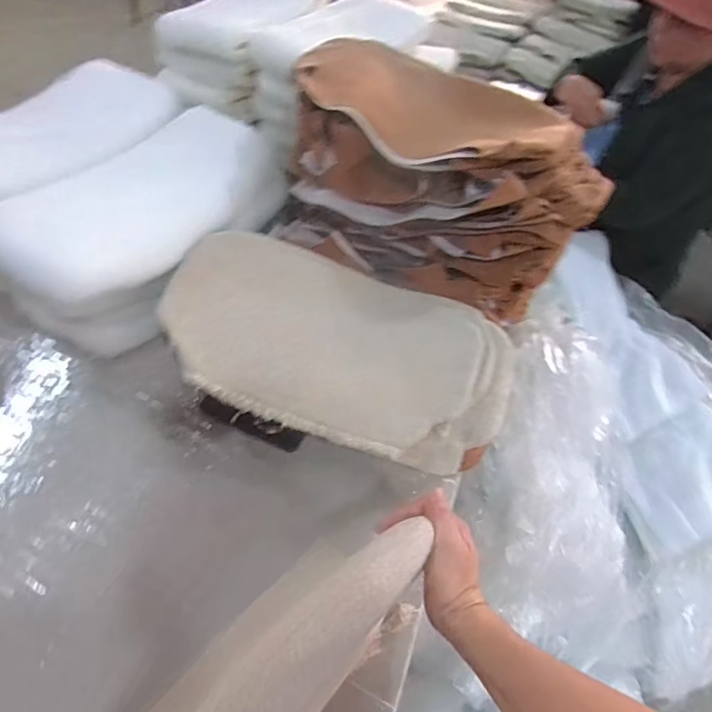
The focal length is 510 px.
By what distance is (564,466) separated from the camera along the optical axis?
32.68 inches

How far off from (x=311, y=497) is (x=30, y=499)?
356 millimetres

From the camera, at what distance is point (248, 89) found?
106.6 centimetres

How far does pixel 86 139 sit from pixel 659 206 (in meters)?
1.431

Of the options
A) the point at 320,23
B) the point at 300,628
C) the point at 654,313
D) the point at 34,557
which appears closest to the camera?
the point at 300,628

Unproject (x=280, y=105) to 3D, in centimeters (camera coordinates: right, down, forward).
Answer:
(-15.2, -50.2, 102.3)

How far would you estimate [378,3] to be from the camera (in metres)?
1.084

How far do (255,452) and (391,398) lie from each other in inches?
8.39

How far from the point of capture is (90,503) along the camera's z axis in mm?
651

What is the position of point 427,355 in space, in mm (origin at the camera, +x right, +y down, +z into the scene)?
(101, -1, 724)

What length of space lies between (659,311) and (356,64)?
957 millimetres

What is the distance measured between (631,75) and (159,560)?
4.644ft

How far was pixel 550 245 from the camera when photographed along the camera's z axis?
2.537ft

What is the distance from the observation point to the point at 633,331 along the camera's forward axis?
123.6 cm

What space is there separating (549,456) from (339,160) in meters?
0.573

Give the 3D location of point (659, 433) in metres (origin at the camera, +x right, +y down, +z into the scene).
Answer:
(0.615, 0.157, 1.035)

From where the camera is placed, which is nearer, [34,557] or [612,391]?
[34,557]

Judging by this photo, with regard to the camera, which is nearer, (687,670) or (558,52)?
(687,670)

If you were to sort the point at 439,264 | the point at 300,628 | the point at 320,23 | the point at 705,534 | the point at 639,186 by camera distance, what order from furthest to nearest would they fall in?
the point at 639,186
the point at 320,23
the point at 705,534
the point at 439,264
the point at 300,628

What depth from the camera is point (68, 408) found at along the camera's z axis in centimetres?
74.4

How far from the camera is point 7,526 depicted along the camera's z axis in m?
0.622

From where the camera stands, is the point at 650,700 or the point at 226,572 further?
the point at 650,700

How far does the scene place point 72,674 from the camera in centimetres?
54.6
